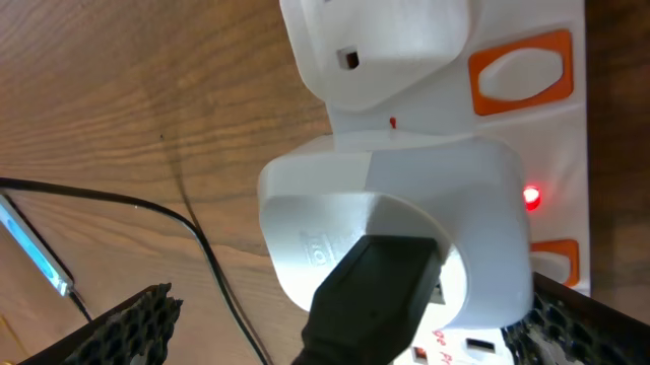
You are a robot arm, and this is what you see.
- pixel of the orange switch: (518, 74)
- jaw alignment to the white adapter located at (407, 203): right: 17 millimeters, then up: 40 millimeters
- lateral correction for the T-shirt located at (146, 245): no T-shirt in view
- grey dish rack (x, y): no grey dish rack in view
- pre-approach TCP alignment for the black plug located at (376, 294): right: 9 millimeters, then up: 33 millimeters
